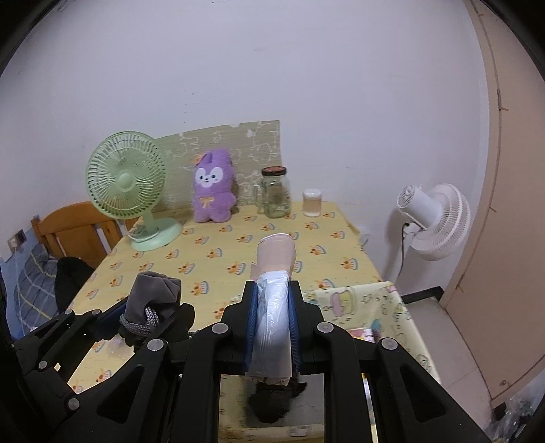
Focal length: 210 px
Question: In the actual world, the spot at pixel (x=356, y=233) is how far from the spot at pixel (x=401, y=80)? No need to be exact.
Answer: Around 62 centimeters.

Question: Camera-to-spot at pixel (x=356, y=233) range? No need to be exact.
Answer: Around 76 centimeters.

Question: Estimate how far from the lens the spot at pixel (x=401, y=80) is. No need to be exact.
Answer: Around 48 centimeters.

